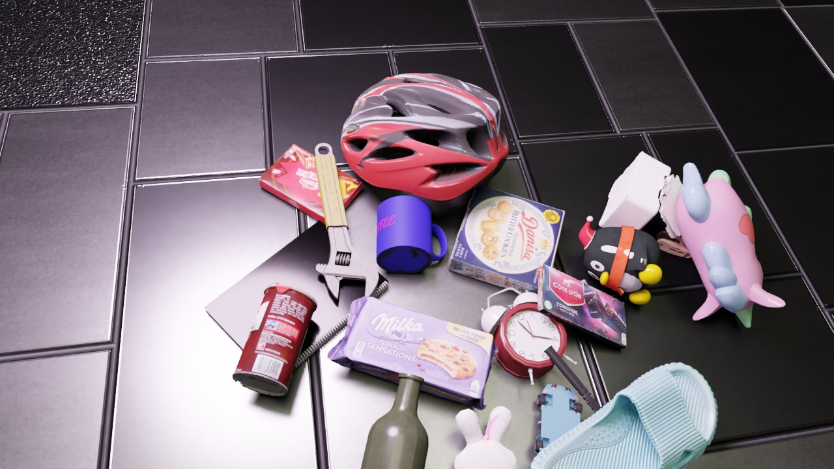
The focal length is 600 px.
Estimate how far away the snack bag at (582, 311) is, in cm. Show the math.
Endpoints: (538, 284), (626, 326)
True size: about 13.4 cm
Size in pixels = sqrt((626 - 538)^2 + (326 - 284)^2) = 98 px
Depth = focal length * true size / size in pixels = 600 * 13.4 / 98 = 82.0 cm
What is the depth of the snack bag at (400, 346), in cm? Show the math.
Endpoints: (345, 328), (488, 372)
True size: about 19.5 cm
Size in pixels = sqrt((488 - 345)^2 + (372 - 328)^2) = 150 px
Depth = focal length * true size / size in pixels = 600 * 19.5 / 150 = 78.0 cm
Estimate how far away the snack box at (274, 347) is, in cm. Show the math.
Endpoints: (295, 288), (256, 392)
True size: about 13.7 cm
Size in pixels = sqrt((295 - 256)^2 + (392 - 288)^2) = 111 px
Depth = focal length * true size / size in pixels = 600 * 13.7 / 111 = 74.1 cm
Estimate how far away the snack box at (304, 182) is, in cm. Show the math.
Endpoints: (273, 163), (347, 206)
True size: about 13.3 cm
Size in pixels = sqrt((347 - 273)^2 + (206 - 163)^2) = 86 px
Depth = focal length * true size / size in pixels = 600 * 13.3 / 86 = 92.8 cm
